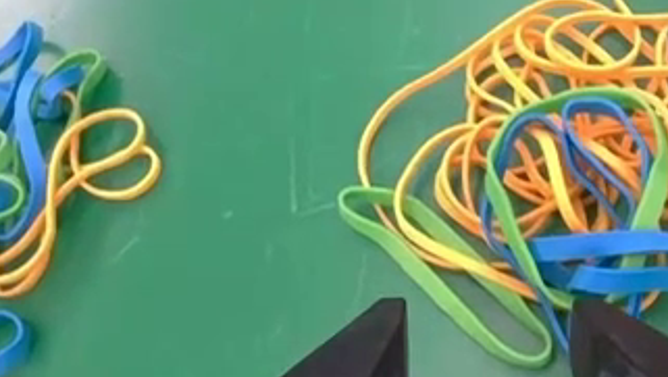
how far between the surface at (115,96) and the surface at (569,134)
7.4 in.
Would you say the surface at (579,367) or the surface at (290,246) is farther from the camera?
The surface at (290,246).
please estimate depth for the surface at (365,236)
8.4 in.
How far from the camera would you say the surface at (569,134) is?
7.2 in.
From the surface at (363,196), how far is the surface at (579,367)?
4.9 in.
